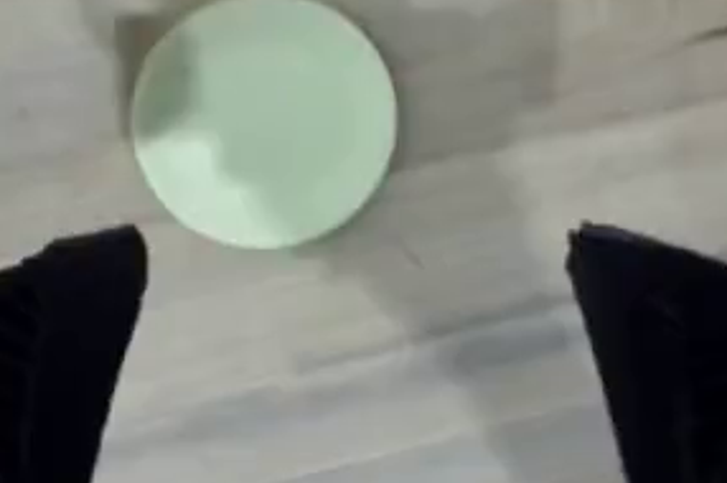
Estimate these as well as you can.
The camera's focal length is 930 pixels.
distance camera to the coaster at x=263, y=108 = 40.5 cm
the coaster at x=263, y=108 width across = 11.4 cm
